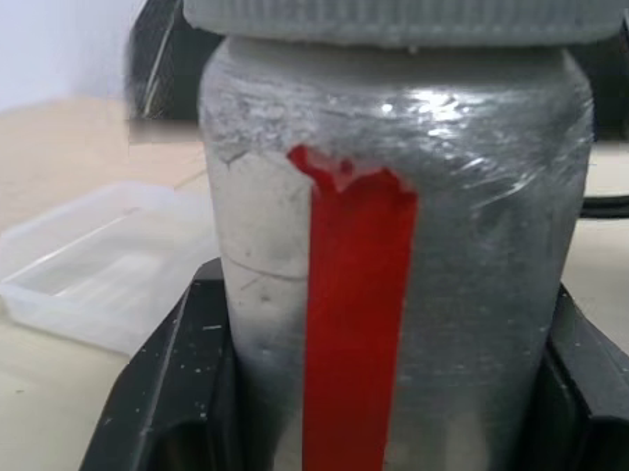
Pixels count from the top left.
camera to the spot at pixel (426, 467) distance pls about 3 in
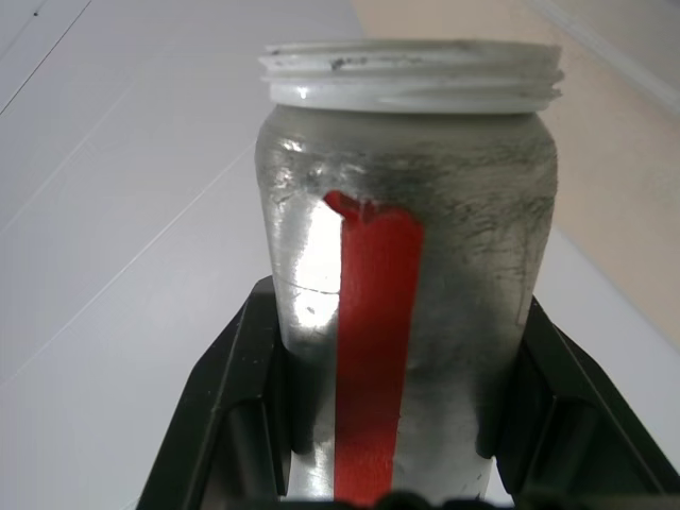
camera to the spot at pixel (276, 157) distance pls about 2 in
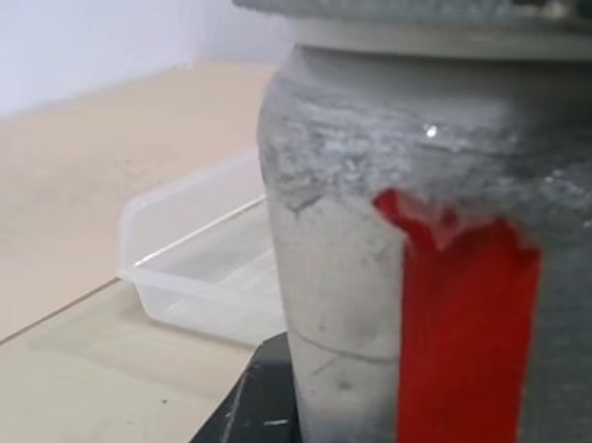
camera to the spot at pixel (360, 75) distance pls about 2 in
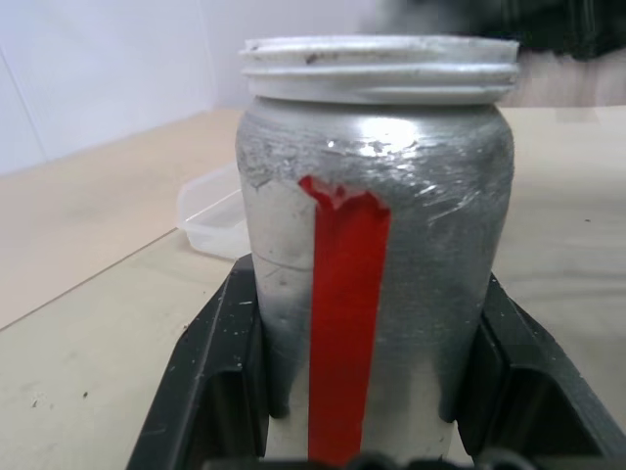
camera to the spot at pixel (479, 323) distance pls about 3 in
